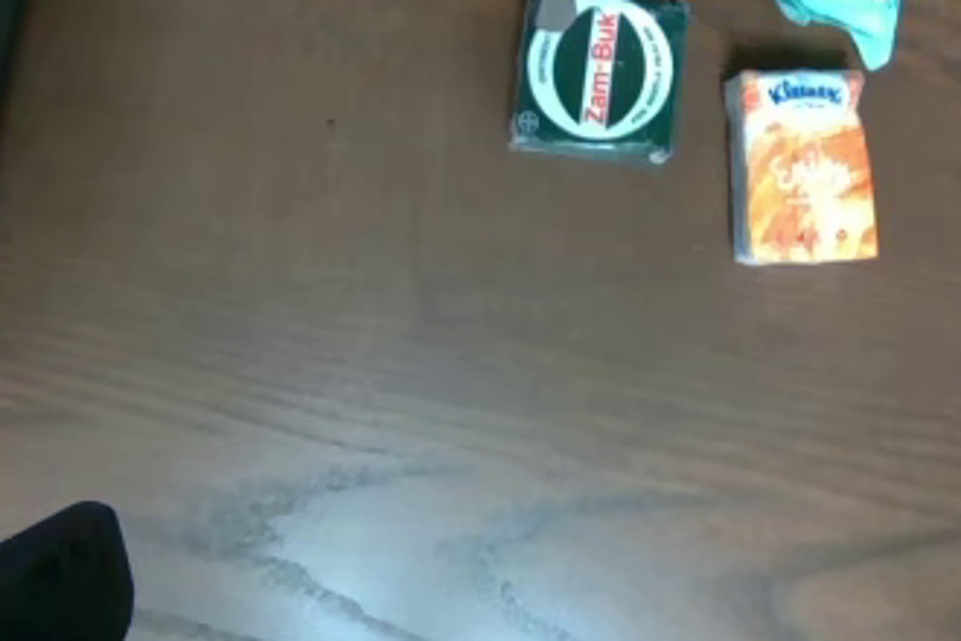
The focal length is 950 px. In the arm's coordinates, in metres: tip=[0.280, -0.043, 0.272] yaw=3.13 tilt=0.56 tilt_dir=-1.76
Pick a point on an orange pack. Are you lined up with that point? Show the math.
Orange pack: pixel (799, 150)
Going straight down, the gripper lands at: (495, 377)
Gap right in the picture ≈ 0.111 m
Gap up in the picture ≈ 0.087 m
Picture right, in the arm's axes = (cos(yaw), sin(yaw)) = (cos(3.13), sin(3.13)) = (-1.000, 0.012)
Picture up, in the arm's axes = (-sin(yaw), cos(yaw)) = (-0.012, -1.000)
Move = gap right × picture right + gap up × picture up = 0.111 × (-1.000, 0.012) + 0.087 × (-0.012, -1.000) = (-0.112, -0.086) m
Target = tip + move = (0.280, -0.043) + (-0.112, -0.086) = (0.168, -0.129) m
Distance to move = √((-0.112)² + (-0.086)²) = 0.141 m
Lined up (within 0.02 m)? 0.141 ≥ 0.02, so no
